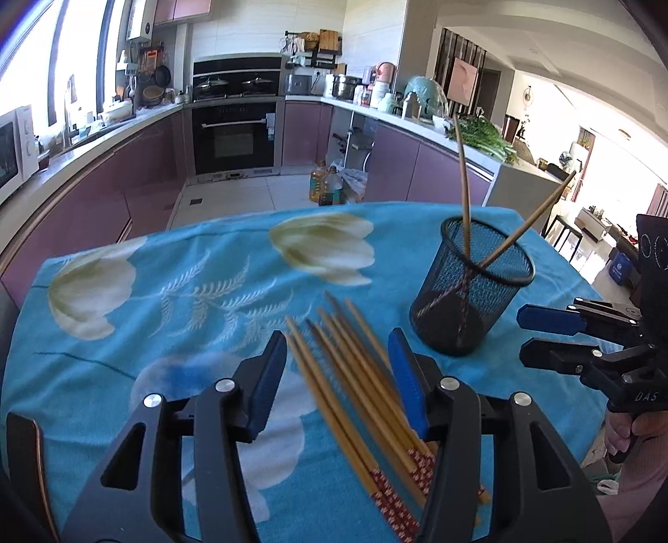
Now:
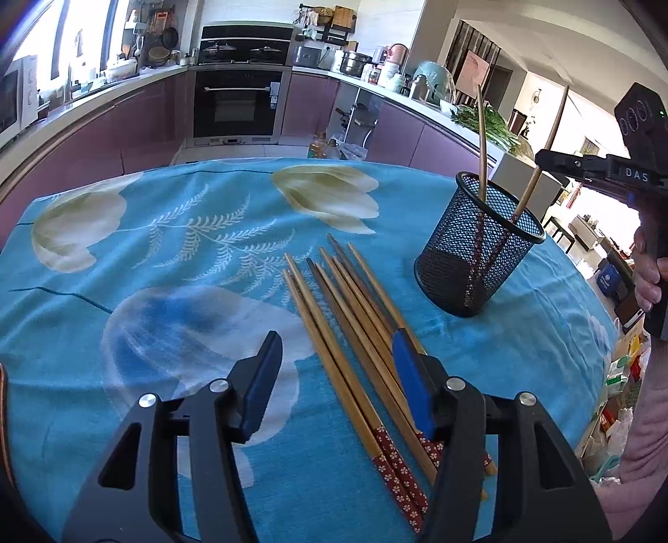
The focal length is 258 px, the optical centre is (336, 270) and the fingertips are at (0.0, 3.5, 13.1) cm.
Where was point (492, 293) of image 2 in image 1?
[488, 327]
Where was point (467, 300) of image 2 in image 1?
[461, 340]
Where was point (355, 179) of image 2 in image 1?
[350, 226]
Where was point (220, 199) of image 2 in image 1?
[222, 264]
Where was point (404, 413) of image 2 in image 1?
[397, 455]
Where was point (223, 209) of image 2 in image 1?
[225, 274]
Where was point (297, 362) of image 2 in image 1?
[302, 416]
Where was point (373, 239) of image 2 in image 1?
[369, 289]
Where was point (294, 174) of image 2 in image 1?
[289, 229]
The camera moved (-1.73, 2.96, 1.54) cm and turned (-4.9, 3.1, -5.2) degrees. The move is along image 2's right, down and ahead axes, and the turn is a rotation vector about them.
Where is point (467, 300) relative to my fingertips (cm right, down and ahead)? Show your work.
Match in image 1: (461, 340)
Lens distortion: significant, but it mostly cancels in the depth
Corrected for the turn = (461, 340) rotated by (4.9, -3.1, 5.2) degrees = (436, 325)
Parallax in x = 436 - 467 = -31 px
Pixels from centre = 436 - 336 = 100 px
Depth = (focal length * move right - pixels from centre * move ahead) / parallax = (258 * (-1.73) - 100 * 1.54) / (-31) = (-446.34 - 154) / (-31) = -600.34 / (-31) = 19.4 cm
Right of the camera: about 10.9 cm
Down from the camera: about 2.5 cm
Offset = (right, down, depth) - fingertips = (10.9, 2.5, 19.4) - (0.0, 3.5, 13.1) = (10.9, -1.0, 6.3) cm
Would the fingertips close on that exact spot? no
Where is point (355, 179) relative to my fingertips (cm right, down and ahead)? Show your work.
Match in image 1: (350, 226)
Lens distortion: too large to triangulate
Depth by eye: about 30.8 cm
Right of the camera: about 2.4 cm
Down from the camera: about -11.3 cm
Offset = (right, down, depth) - fingertips = (2.4, -11.3, 30.8) - (0.0, 3.5, 13.1) = (2.4, -14.8, 17.7) cm
Would the fingertips close on that exact spot? no
